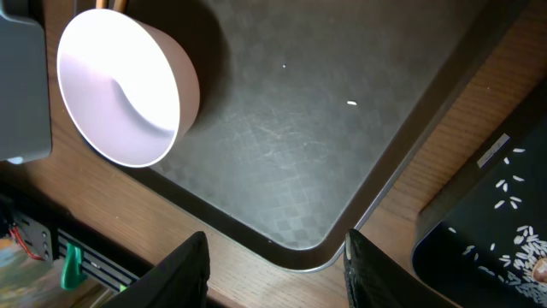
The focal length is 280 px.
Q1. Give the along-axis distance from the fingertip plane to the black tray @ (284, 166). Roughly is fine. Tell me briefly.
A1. 0.14m or so.

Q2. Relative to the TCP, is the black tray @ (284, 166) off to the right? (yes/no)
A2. Yes

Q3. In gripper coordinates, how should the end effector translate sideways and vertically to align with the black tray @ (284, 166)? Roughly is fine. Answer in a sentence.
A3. Move 0.01m to the right and 0.04m down.

